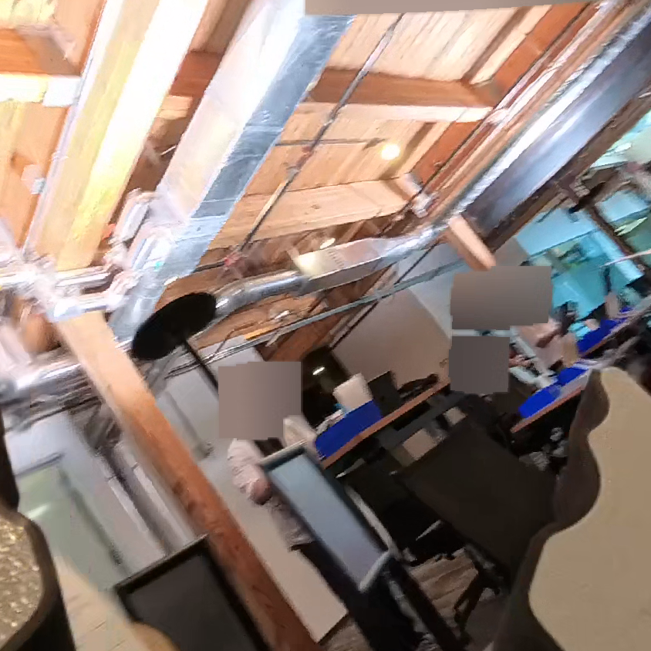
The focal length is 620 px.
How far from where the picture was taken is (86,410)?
15.504ft

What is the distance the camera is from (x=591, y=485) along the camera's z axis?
91 millimetres

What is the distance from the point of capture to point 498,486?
164.7 centimetres

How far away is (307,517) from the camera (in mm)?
1103

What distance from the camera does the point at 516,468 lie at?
1741 mm

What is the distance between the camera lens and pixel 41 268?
3.264 metres

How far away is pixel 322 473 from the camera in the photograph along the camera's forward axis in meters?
1.310

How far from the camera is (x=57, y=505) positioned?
4.242 meters
